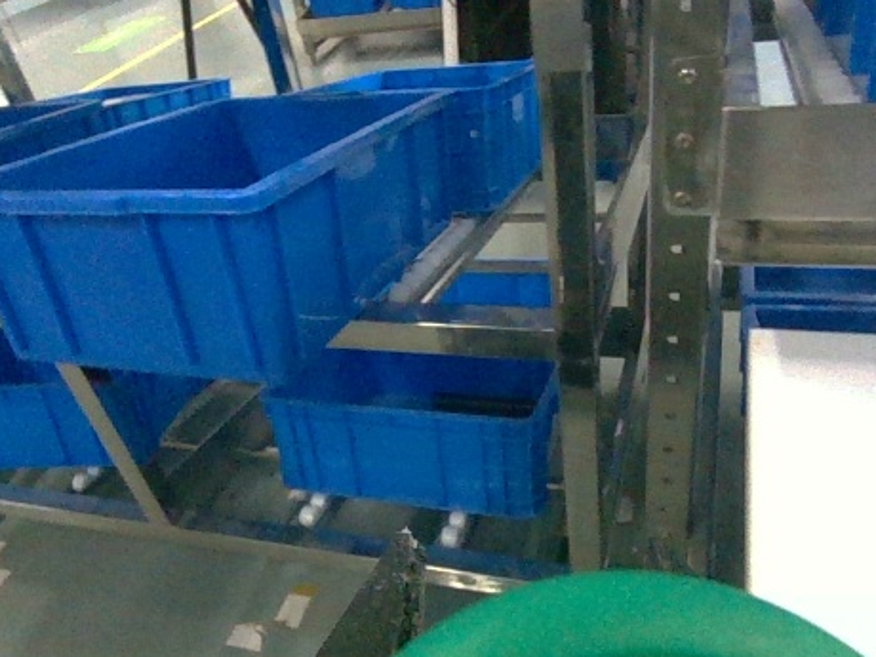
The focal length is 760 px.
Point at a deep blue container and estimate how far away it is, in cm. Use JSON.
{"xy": [400, 429], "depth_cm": 106.9}
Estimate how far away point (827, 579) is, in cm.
39.5
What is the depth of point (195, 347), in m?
0.660
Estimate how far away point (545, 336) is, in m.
0.728
